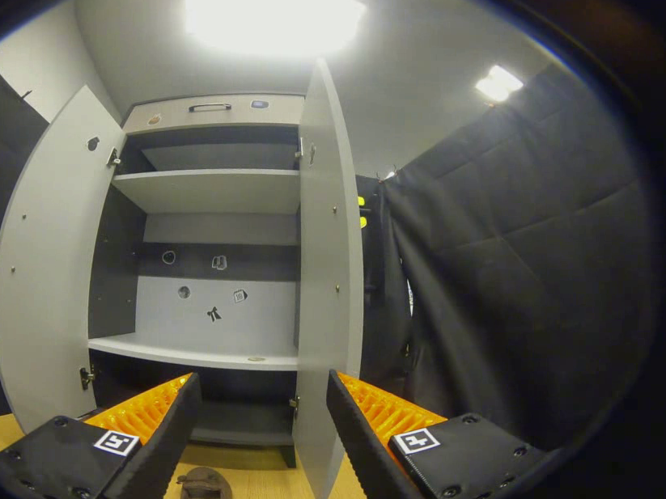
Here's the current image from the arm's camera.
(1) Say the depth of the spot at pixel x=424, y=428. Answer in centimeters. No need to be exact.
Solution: About 7cm.
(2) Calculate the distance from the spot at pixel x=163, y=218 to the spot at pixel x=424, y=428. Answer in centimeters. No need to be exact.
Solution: About 88cm.
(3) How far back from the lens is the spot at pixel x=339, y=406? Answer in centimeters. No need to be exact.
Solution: About 12cm.
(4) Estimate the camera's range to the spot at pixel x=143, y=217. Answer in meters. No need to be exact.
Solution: About 0.66m.
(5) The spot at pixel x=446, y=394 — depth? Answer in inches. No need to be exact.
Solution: About 35in.
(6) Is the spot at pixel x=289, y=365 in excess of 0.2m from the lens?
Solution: Yes.
